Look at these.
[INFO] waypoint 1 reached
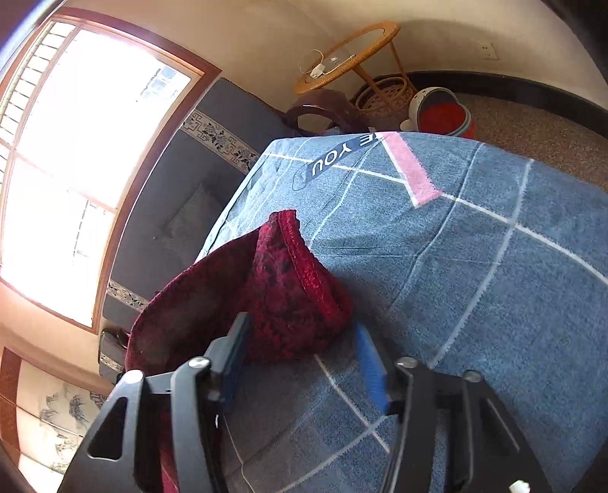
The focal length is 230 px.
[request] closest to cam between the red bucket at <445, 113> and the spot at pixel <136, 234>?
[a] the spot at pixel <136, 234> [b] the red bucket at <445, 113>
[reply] [b] the red bucket at <445, 113>
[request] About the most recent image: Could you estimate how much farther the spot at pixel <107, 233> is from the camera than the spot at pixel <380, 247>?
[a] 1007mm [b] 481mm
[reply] [a] 1007mm
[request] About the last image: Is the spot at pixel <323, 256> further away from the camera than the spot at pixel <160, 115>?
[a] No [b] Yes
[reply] [a] No
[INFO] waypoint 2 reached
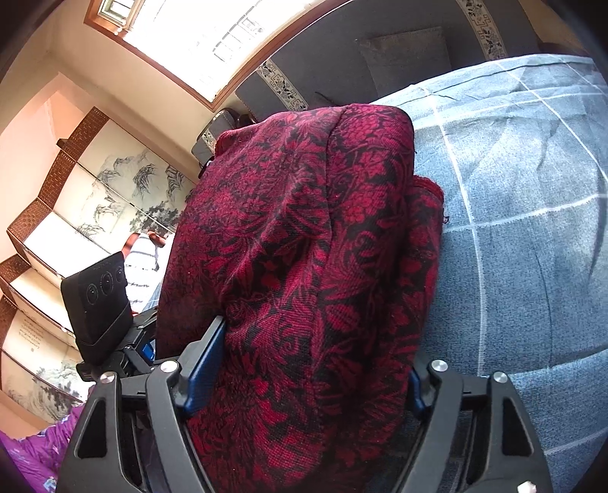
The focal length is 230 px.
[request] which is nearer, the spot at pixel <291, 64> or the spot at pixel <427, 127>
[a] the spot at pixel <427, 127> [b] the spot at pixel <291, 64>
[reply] [a] the spot at pixel <427, 127>
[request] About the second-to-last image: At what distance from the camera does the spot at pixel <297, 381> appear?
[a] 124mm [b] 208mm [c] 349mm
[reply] [a] 124mm
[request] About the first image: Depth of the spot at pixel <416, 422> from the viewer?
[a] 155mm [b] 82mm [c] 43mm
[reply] [c] 43mm
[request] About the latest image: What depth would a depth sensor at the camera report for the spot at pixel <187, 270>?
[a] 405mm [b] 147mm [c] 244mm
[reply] [b] 147mm
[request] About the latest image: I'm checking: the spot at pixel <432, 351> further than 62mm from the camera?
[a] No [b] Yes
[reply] [b] Yes
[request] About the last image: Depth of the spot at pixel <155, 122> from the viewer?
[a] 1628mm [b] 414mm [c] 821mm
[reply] [a] 1628mm
